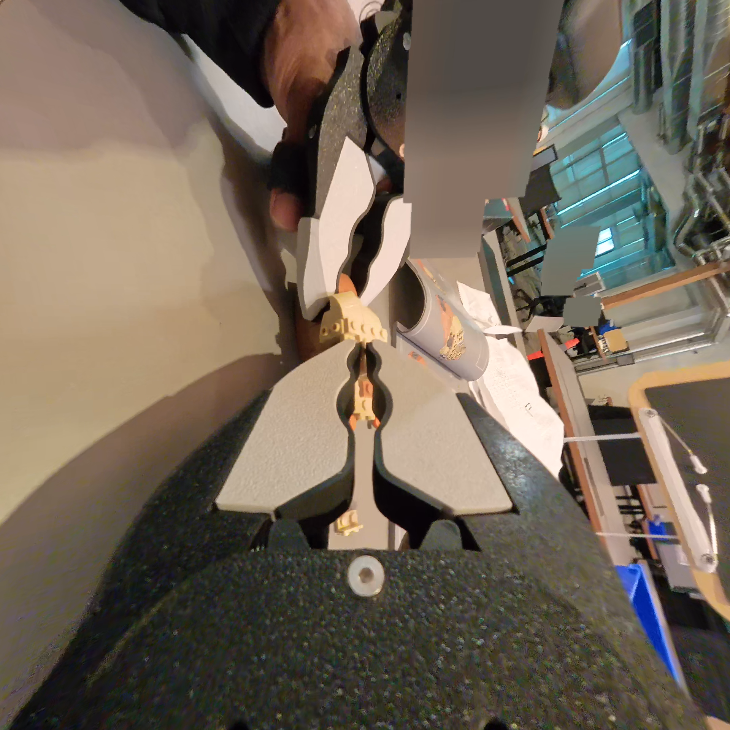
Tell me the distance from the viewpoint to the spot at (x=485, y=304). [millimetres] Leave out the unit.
467

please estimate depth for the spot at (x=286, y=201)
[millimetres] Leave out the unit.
166

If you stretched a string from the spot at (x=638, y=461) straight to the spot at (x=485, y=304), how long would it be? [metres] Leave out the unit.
2.480

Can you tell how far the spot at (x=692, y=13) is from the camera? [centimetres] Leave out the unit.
374.9

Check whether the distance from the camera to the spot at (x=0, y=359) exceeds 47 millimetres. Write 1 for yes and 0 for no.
1

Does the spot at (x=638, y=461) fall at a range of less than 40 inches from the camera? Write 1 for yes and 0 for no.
0

